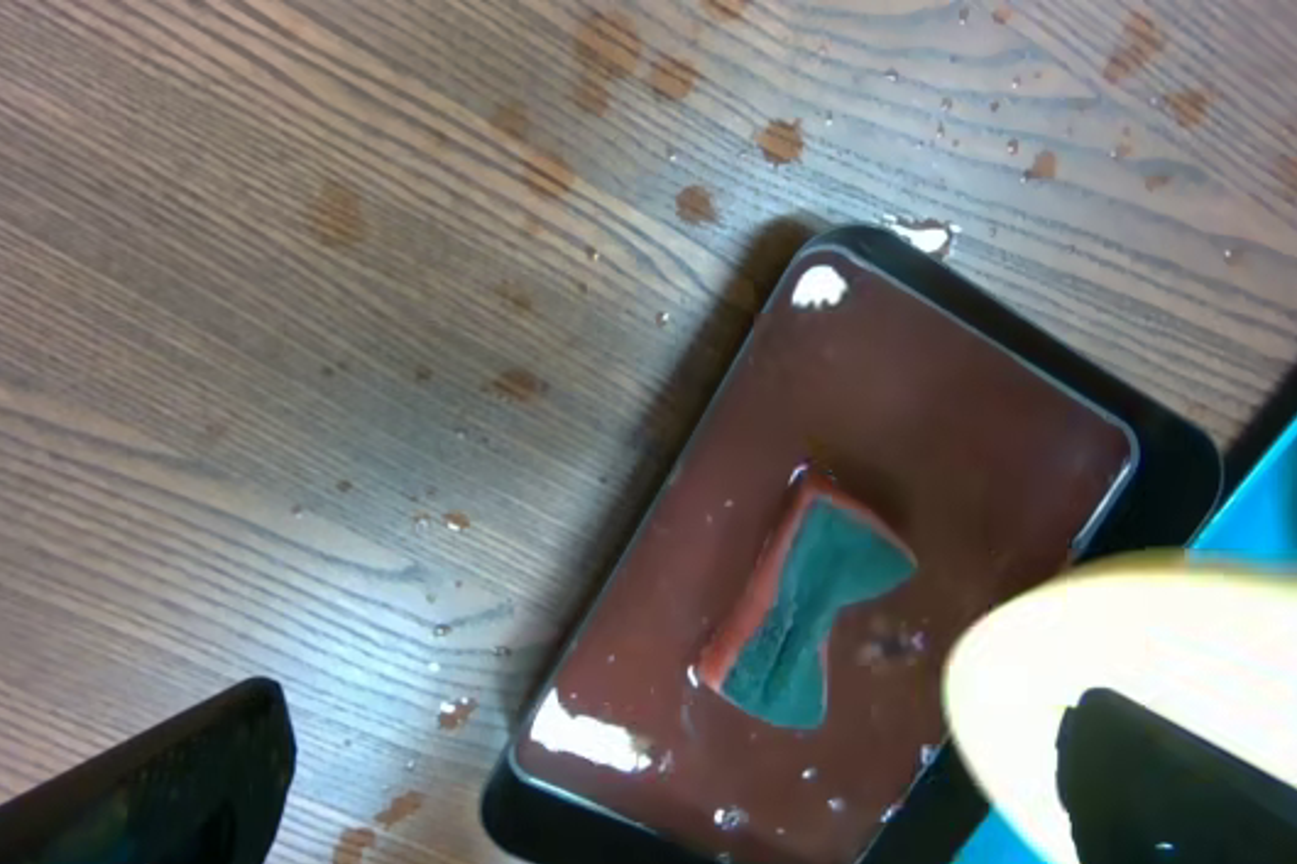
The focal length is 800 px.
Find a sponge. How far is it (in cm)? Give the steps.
Position in the image: (835, 559)
Opposite edges: (744, 708), (865, 510)
Span in pixels = sqrt((865 - 744)^2 + (708 - 510)^2) = 232 px
Actual span: about 9.7 cm
Distance = focal length * actual span / span in pixels = 800 * 9.7 / 232 = 33.4 cm
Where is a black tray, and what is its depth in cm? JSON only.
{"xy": [546, 830], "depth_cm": 32.9}
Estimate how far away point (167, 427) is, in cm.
29.2
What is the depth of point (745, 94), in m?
0.28
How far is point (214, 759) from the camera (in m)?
0.08
